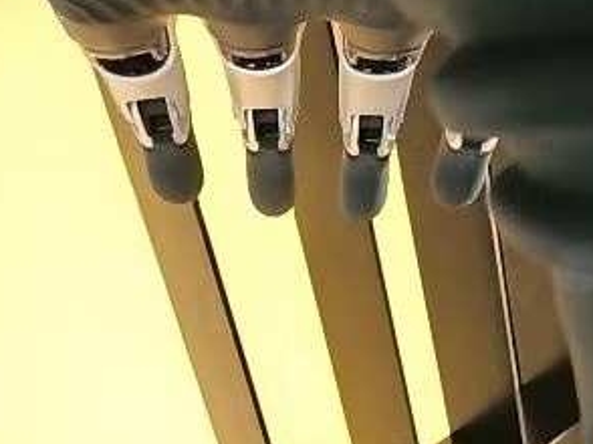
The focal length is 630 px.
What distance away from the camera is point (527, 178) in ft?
0.217

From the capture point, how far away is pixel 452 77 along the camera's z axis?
70 millimetres

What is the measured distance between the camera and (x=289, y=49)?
0.421ft

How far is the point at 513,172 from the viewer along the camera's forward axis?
0.069m

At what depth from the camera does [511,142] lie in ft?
0.218

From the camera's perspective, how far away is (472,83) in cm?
6.6

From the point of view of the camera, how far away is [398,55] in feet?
0.445
